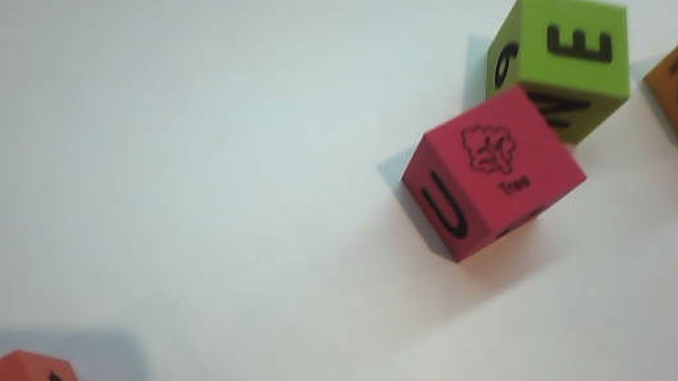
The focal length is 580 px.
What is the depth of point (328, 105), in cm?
29.9
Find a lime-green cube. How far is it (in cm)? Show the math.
Location: (561, 47)
Edges: (505, 22), (629, 94)
Size in pixels = sqrt((629 - 505)^2 + (94 - 22)^2) = 143 px
Real size: about 6.7 cm
Distance from the camera = focal length * real size / size in pixels = 580 * 6.7 / 143 = 27.2 cm
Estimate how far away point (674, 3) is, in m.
0.349
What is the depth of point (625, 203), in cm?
30.1
